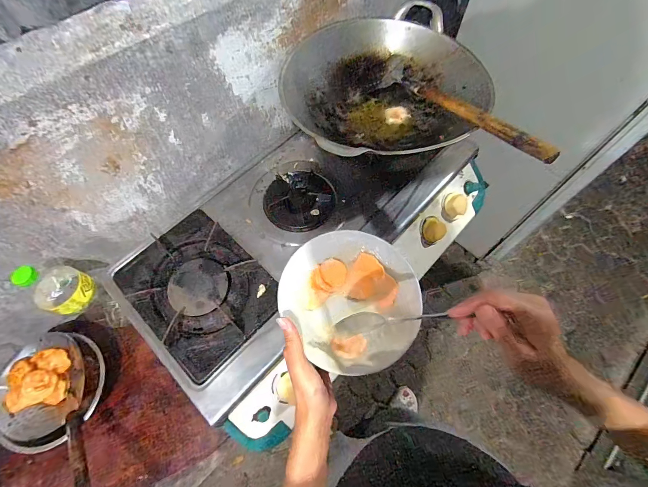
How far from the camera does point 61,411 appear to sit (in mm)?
582

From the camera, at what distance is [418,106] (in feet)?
2.205

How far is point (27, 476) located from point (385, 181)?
0.882 m

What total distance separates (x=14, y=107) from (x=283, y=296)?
41.1 centimetres

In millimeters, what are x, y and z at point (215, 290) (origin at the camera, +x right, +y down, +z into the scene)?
(-186, 80, 533)

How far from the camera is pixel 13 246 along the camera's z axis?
50.2cm

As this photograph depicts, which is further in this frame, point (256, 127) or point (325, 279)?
point (256, 127)

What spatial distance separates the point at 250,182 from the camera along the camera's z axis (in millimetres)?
646

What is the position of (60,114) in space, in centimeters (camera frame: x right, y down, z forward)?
(-36.1, -17.7, 42.8)

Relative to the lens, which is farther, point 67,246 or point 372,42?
point 372,42

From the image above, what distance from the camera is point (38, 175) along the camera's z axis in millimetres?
459

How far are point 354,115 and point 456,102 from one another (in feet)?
0.729

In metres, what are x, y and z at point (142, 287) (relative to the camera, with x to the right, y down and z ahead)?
(-0.315, 0.076, 0.540)

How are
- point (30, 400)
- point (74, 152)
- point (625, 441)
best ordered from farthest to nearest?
1. point (30, 400)
2. point (74, 152)
3. point (625, 441)

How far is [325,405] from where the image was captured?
1.063 ft

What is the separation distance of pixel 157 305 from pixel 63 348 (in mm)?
251

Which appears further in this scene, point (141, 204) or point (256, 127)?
point (256, 127)

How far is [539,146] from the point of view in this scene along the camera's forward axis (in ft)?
1.479

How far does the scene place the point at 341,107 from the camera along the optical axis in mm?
671

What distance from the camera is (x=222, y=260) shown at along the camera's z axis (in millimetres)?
561

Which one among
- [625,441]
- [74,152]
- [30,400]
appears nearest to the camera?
[625,441]

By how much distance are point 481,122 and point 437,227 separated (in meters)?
0.224

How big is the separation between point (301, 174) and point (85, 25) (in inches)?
15.10
